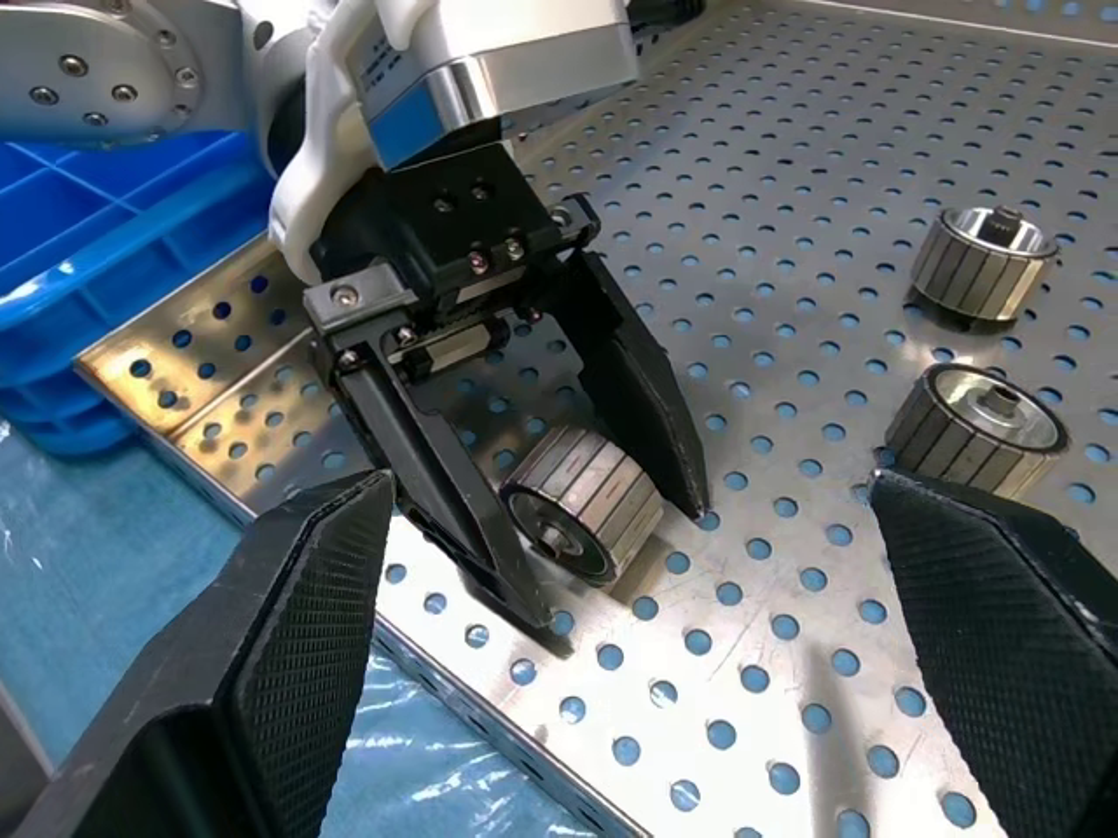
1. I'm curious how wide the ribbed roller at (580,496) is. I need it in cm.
About 3.3 centimeters across.
